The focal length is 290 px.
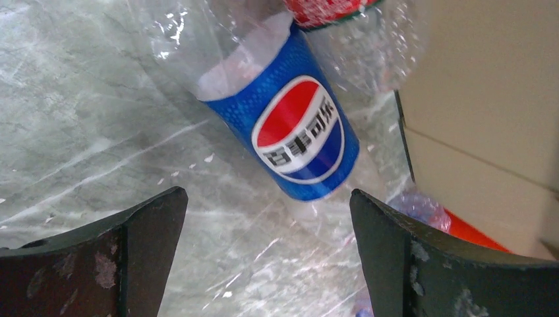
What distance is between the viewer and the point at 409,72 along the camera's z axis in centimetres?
13.6

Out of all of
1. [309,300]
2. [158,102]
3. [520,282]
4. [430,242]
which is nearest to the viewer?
[520,282]

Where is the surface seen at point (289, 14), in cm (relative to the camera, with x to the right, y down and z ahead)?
(0.5, -6.0, 11.7)

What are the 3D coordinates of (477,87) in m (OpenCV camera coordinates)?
(0.110, -0.040, 0.155)

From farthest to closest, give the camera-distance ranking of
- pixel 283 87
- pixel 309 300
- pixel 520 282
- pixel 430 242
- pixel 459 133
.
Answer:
pixel 309 300 → pixel 459 133 → pixel 283 87 → pixel 430 242 → pixel 520 282

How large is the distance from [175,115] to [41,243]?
0.08 m

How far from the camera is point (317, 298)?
0.32 m

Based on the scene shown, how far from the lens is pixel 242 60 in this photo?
0.347ft

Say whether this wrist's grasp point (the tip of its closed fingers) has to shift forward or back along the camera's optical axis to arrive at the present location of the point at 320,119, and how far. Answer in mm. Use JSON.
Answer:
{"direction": "back", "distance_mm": 19}

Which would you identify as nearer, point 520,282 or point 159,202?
point 520,282

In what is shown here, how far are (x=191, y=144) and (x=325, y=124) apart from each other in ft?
0.25

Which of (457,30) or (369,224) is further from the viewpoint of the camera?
(457,30)

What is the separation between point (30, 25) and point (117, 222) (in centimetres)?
8.3

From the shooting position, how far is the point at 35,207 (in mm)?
133

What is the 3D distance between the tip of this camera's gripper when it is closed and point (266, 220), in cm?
7.6

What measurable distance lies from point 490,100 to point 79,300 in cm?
19.7

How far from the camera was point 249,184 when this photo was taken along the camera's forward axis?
19.5 centimetres

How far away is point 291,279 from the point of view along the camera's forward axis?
0.27 metres

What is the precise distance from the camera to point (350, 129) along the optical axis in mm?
154

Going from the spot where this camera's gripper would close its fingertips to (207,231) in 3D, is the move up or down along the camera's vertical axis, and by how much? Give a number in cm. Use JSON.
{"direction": "down", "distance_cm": 3.1}

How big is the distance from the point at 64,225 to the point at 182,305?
0.11m

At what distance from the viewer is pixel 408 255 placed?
0.08 metres

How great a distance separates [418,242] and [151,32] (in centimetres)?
13.4

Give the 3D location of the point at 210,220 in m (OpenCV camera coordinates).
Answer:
(-0.046, 0.040, 0.191)

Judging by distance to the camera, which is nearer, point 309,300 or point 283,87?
point 283,87

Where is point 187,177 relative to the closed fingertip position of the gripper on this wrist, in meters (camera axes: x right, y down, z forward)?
(-0.048, -0.007, 0.019)

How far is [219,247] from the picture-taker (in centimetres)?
20.7
